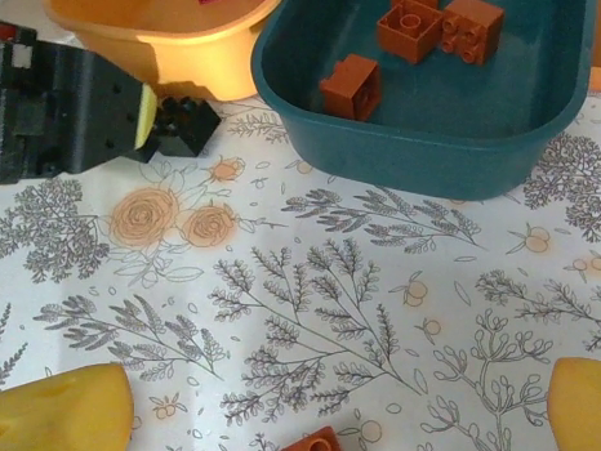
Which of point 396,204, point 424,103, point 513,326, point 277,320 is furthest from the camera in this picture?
point 424,103

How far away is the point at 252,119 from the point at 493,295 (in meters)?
0.181

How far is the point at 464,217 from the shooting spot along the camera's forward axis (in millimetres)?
265

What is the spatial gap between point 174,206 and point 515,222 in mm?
191

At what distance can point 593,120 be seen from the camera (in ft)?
0.924

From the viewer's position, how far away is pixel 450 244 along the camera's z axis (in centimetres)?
25.9

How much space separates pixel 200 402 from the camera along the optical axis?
241 mm

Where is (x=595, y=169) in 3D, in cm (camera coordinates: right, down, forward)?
(16.3, -3.1, 26.6)

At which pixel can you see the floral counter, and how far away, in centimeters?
(343, 275), 26.1 centimeters

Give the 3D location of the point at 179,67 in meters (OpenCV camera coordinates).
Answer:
(-0.071, -0.093, 0.297)

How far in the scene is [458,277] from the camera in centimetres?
24.9

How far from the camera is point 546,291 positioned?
0.781 feet

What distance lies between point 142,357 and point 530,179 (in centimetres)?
22.4

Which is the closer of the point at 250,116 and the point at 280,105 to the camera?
the point at 280,105

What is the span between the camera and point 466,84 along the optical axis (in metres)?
0.306

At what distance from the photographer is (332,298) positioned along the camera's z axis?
255 mm

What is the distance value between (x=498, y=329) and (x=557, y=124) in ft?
0.320

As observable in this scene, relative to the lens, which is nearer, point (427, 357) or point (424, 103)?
point (427, 357)
